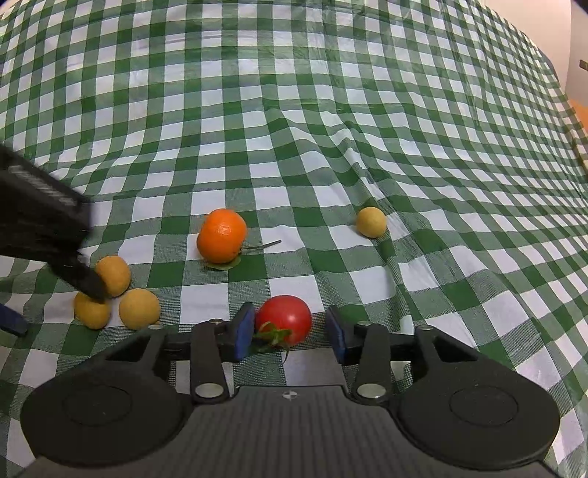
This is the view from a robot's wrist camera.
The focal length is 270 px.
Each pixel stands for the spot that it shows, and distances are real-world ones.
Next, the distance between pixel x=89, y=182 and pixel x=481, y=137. 662 millimetres
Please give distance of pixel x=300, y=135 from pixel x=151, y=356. 325 millimetres
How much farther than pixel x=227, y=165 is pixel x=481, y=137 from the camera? 114 millimetres
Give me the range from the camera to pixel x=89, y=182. 270 millimetres
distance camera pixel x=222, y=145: 335 millimetres
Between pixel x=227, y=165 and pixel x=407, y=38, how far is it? 465 millimetres
